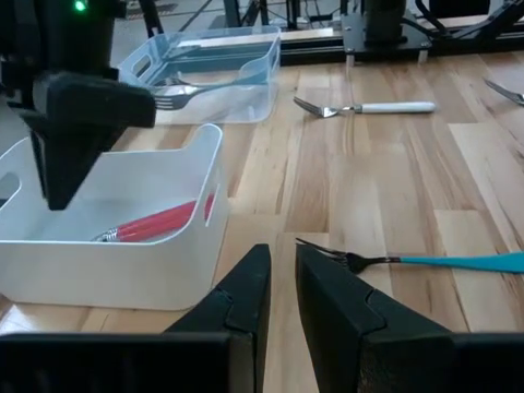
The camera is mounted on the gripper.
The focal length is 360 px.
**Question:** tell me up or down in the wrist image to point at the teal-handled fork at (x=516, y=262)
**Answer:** The gripper should go down.

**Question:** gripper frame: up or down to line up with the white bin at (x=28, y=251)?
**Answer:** It's down in the gripper's frame.

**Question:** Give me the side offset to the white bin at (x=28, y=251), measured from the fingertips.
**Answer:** Probably 0.155 metres left.

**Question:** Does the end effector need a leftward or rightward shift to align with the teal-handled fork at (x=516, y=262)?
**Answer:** Right, I think.

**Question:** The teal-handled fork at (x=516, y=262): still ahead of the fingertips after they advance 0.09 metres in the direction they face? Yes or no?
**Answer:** yes

